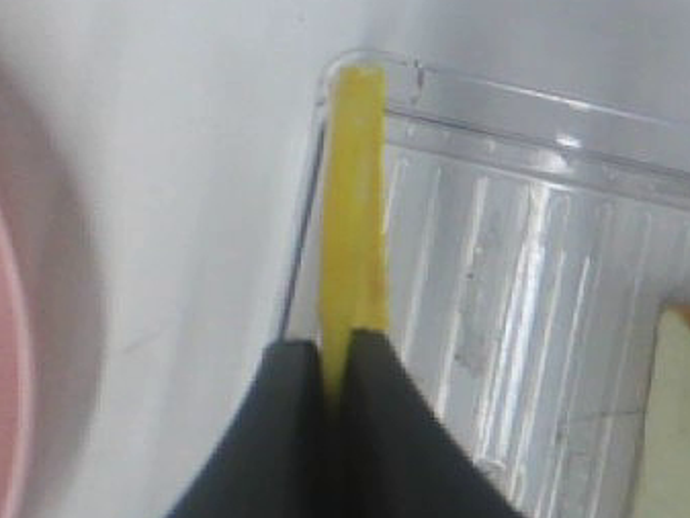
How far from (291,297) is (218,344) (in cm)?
2.2

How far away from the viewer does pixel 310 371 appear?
10.8cm

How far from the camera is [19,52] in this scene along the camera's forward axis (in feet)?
0.815

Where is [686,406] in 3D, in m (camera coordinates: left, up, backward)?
(-0.082, -0.035, -0.258)

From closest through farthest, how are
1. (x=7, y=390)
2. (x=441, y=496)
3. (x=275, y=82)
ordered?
(x=441, y=496), (x=7, y=390), (x=275, y=82)

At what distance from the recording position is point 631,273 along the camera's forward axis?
0.905ft

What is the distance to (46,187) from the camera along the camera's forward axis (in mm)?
254

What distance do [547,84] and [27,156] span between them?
0.134 m

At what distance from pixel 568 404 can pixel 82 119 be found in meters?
0.146

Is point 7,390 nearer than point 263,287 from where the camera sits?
Yes

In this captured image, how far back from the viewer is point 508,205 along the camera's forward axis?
26.9 cm

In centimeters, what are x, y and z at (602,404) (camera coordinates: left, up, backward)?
(-6.8, -3.8, -27.9)

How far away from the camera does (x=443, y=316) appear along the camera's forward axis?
271 mm

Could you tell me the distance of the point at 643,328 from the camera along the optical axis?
278 millimetres

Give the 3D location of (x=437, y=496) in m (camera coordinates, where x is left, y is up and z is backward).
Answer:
(-0.007, -0.019, -0.085)

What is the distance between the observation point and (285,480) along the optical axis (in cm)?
8.9

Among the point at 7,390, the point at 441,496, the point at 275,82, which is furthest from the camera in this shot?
the point at 275,82

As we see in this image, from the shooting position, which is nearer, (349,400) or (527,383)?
(349,400)

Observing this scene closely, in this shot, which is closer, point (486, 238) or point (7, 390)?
point (7, 390)

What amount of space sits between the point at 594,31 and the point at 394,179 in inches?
2.57

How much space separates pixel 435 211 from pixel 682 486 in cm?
8.7

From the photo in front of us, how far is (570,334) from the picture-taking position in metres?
0.276

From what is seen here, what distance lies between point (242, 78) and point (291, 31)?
1.7 centimetres
